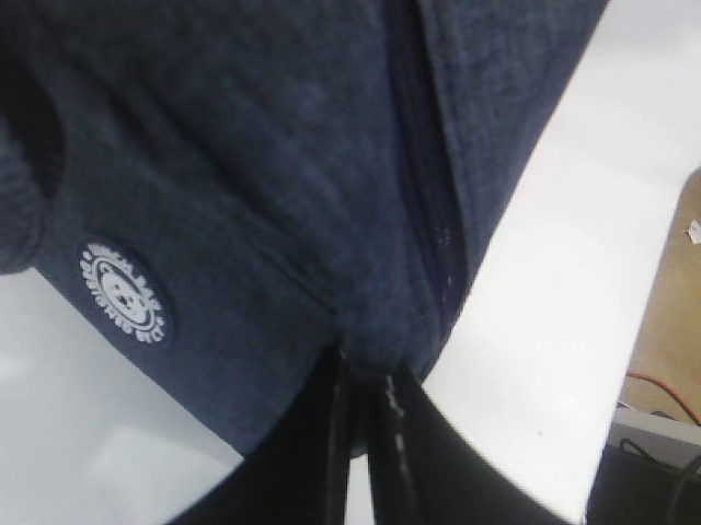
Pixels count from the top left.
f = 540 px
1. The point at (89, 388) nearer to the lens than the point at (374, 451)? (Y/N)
N.
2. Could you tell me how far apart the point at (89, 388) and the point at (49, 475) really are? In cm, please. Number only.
2.7
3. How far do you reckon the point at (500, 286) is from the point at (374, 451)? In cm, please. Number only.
12.1
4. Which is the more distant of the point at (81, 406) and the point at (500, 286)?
point at (500, 286)
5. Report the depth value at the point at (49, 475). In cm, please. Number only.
16.4
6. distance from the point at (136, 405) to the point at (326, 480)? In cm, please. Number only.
12.4
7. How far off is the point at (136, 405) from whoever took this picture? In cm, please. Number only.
17.3
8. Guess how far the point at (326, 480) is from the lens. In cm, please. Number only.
7.0
